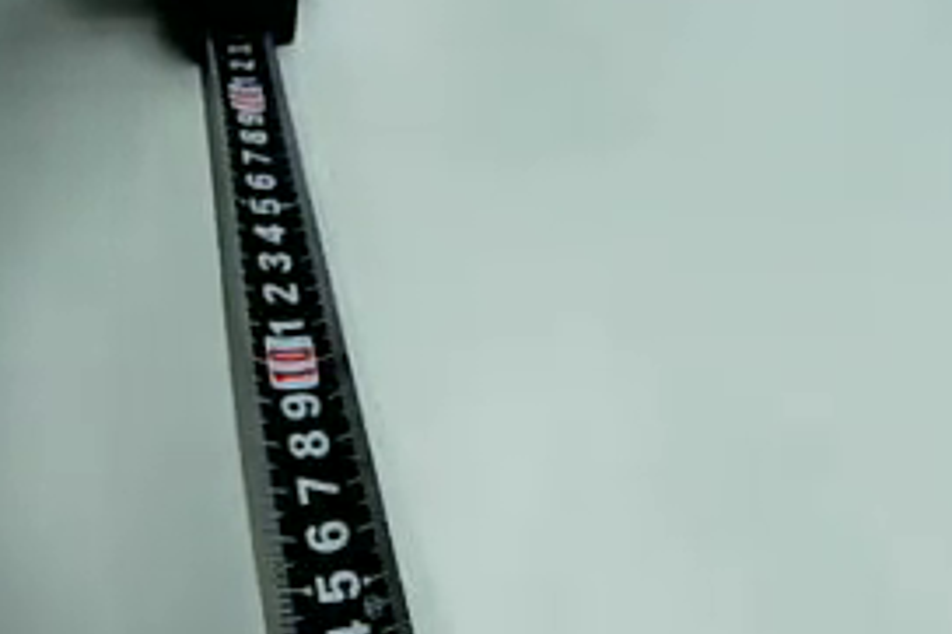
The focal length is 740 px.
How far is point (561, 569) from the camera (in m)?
0.146
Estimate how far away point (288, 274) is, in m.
0.172
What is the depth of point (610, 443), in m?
0.158
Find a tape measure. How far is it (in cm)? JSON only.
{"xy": [337, 614], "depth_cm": 13.2}
